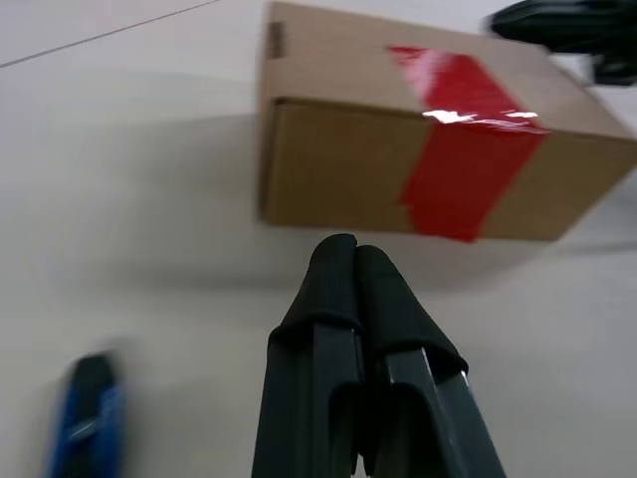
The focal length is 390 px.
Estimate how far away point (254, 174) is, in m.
0.186
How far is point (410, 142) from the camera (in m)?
0.139
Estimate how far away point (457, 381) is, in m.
0.060
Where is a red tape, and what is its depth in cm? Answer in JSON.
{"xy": [468, 149], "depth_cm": 14.3}
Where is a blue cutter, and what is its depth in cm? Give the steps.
Position in the image: (88, 423)
Edges: (62, 415), (122, 415)
Apparent size = 122 - 62 = 60 px
Actual size: about 1.5 cm
Depth = focal length * actual size / apparent size = 390 * 1.5 / 60 = 9.8 cm
